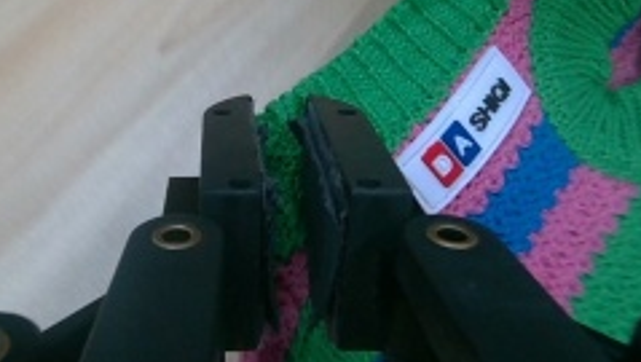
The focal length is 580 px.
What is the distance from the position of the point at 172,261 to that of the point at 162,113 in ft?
0.311

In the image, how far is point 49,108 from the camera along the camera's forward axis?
0.154 meters

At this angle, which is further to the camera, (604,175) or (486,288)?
(604,175)

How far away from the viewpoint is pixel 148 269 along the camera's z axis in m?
0.067

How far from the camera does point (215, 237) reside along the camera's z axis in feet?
0.242

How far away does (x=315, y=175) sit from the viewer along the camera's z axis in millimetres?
95

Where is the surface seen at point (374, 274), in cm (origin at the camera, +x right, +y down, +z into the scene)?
(0.7, 1.3, 8.3)

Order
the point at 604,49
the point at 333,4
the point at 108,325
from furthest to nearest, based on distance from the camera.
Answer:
1. the point at 333,4
2. the point at 604,49
3. the point at 108,325

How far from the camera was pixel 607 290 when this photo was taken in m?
0.126

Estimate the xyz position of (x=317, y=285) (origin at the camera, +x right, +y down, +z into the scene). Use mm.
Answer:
(-1, 16, 93)

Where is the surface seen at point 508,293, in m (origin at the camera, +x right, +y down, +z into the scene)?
(0.020, 0.012, 0.068)

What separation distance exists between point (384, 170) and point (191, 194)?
3.1cm

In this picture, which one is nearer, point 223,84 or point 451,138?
point 451,138

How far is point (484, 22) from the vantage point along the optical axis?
134 mm

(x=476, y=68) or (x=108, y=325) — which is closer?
(x=108, y=325)

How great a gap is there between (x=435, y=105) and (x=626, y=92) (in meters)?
0.057

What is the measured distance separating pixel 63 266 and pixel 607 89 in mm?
140

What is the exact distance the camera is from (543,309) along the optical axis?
0.065 m

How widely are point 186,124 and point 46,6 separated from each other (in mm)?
63

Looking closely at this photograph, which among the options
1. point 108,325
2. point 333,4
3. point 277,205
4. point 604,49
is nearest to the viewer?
point 108,325

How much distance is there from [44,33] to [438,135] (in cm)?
11.9

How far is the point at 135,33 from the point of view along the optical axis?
0.546ft

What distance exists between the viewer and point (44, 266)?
13.6cm
